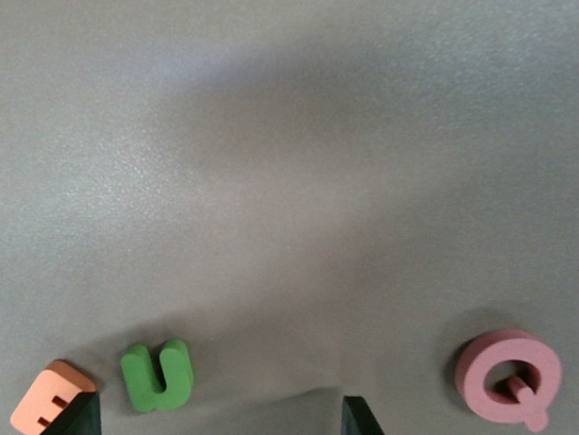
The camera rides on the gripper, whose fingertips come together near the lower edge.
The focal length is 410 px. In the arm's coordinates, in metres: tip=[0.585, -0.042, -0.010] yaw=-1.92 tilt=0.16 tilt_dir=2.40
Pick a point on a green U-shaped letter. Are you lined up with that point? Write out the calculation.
Green U-shaped letter: at (149, 394)
Spot straight below the gripper: (221, 415)
Gap right in the image ~ -0.024 m
Gap up in the image ~ 0.017 m
Image right, in the arm's axes = (cos(yaw), sin(yaw)) = (cos(-1.92), sin(-1.92)) = (-0.342, -0.940)
Image up, in the arm's axes = (-sin(yaw), cos(yaw)) = (0.940, -0.342)
Move = gap right * image right + gap up * image up = -0.024 * (-0.342, -0.940) + 0.017 * (0.940, -0.342) = (0.024, 0.017) m
New position = tip + move = (0.585, -0.042) + (0.024, 0.017) = (0.609, -0.025) m
Distance to move = sqrt(0.024**2 + 0.017**2) = 0.029 m
Lined up (within 0.02 m)? 0.029 >= 0.02, so no
